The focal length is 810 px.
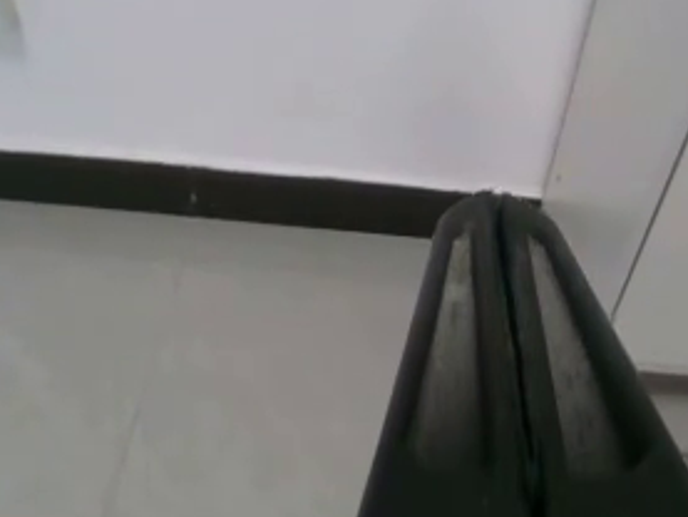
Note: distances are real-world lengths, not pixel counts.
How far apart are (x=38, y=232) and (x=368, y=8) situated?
36.9 cm

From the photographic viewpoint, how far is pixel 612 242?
0.51 m

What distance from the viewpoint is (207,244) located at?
0.77m

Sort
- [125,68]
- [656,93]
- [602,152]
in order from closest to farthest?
[656,93], [602,152], [125,68]

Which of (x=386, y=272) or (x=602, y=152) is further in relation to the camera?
(x=386, y=272)

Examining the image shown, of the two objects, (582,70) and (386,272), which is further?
(386,272)

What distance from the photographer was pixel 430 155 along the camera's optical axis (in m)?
0.72

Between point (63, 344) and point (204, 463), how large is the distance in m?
0.17

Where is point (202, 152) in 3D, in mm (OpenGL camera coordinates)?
(-123, 94, -736)

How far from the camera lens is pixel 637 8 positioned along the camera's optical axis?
0.48 metres

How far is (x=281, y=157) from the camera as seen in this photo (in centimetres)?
73.3

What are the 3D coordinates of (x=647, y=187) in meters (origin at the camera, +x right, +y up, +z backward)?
(0.175, 0.041, -0.451)

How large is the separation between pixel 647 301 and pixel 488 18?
0.26 metres

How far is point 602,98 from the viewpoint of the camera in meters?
0.56

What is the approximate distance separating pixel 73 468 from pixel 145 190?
26.0 cm

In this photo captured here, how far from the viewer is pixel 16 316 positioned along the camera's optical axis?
70.7 centimetres

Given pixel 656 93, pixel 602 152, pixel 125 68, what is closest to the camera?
pixel 656 93

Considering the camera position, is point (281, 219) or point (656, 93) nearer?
point (656, 93)

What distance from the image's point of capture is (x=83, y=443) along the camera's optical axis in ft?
2.08

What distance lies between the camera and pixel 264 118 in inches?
27.73

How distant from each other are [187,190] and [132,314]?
0.410 feet

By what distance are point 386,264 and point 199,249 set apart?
0.562 ft

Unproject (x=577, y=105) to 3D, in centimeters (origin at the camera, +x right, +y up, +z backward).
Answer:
(18.3, 12.0, -61.8)
